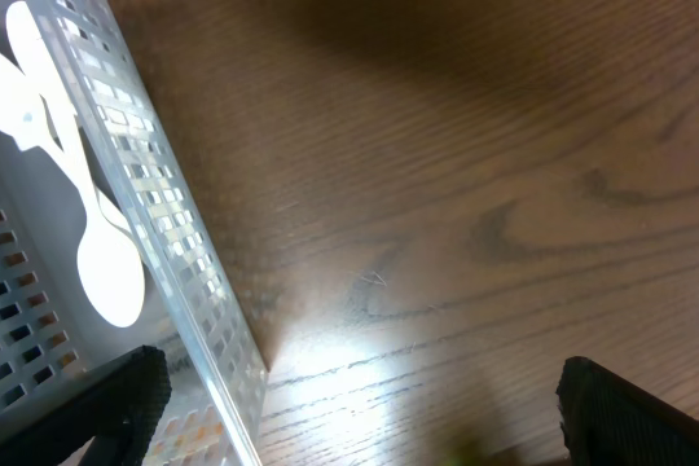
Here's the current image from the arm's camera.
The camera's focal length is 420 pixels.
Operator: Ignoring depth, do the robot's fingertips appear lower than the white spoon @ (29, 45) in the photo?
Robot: yes
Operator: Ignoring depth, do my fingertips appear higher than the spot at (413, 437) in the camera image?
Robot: yes
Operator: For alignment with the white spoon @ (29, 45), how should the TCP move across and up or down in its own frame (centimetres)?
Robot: left 18.2, then up 6.9
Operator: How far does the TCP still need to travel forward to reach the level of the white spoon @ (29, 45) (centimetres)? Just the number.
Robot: 17.5
